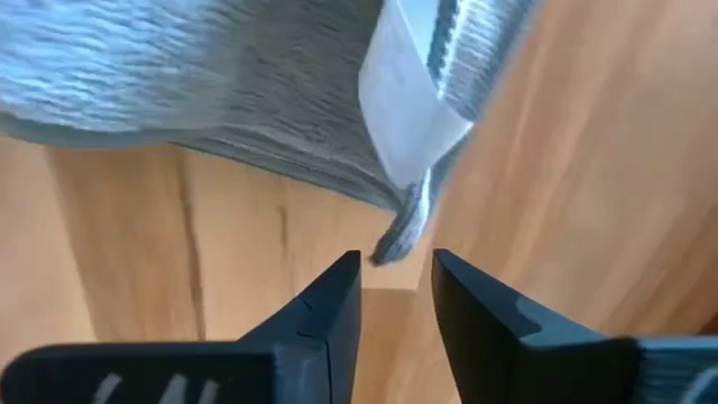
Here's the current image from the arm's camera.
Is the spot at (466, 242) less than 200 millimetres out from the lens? yes
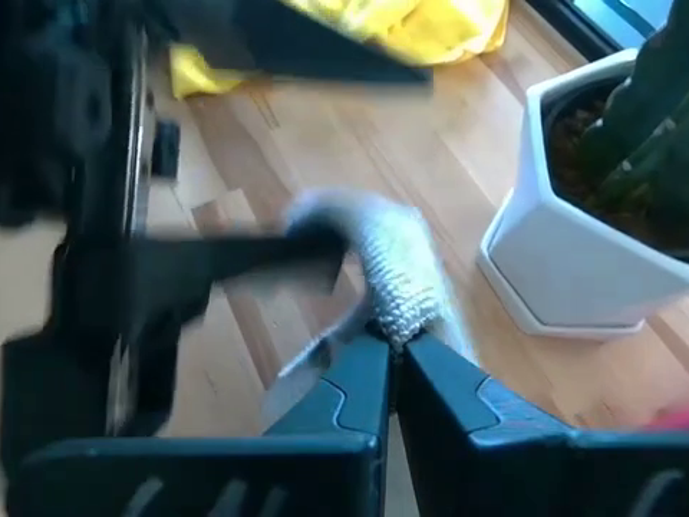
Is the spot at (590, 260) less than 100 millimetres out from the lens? no
